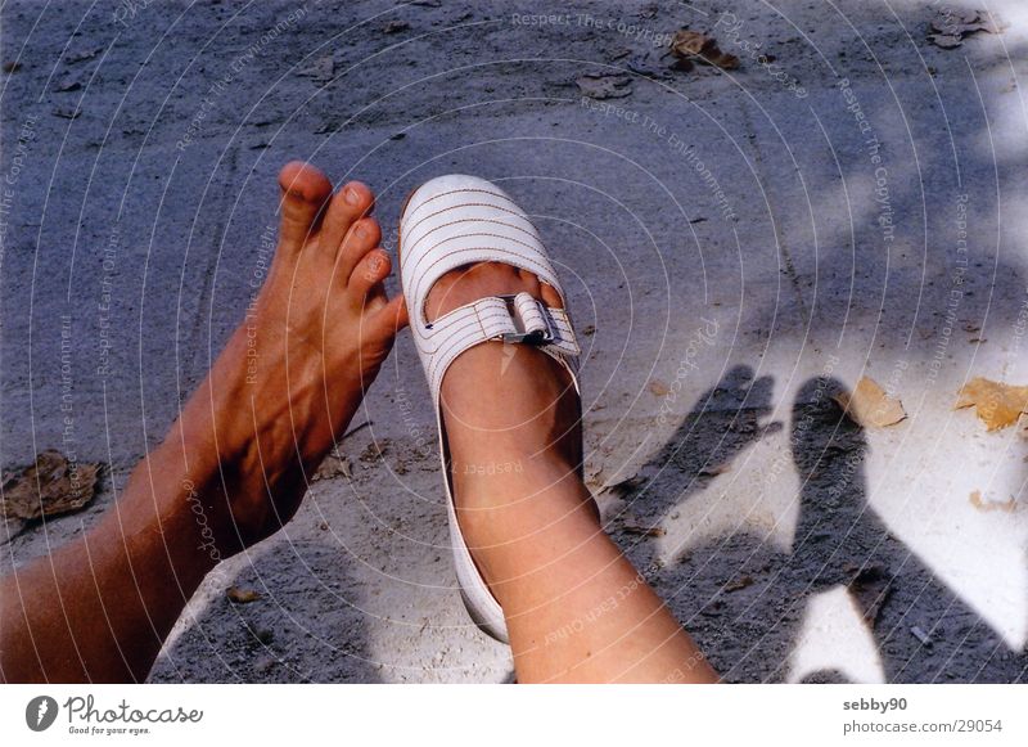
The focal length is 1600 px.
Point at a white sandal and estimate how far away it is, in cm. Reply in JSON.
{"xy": [527, 320], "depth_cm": 84.5}
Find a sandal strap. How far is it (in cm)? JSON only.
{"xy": [496, 329], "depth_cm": 84.2}
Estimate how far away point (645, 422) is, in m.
0.920
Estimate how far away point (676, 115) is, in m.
1.047
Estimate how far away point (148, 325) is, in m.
0.979
